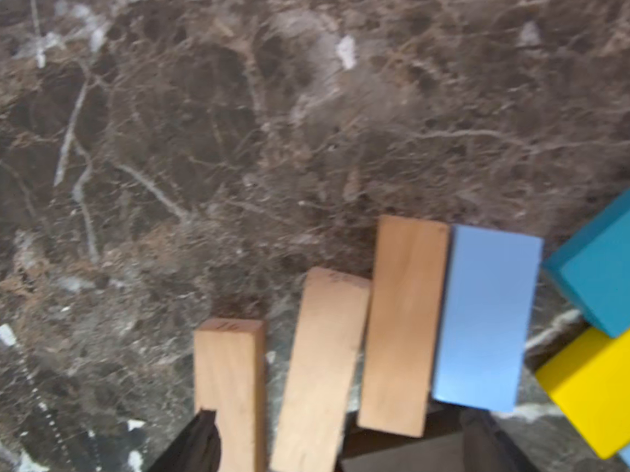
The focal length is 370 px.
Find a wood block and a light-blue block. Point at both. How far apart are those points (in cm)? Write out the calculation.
Wood block: pixel (333, 311), depth ≈ 13.6 cm
Light-blue block: pixel (493, 261), depth ≈ 13.0 cm
Difference in the image plane ≈ 5.9 cm
Depth difference = 13.6 - 13.0 = 0.6 cm
Straight-line distance = √(difference in the image plane² + depth difference²) = √(5.9² + 0.6²) = 5.9 cm
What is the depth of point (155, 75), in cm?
15.1
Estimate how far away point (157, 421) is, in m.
0.162
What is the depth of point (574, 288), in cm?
12.9
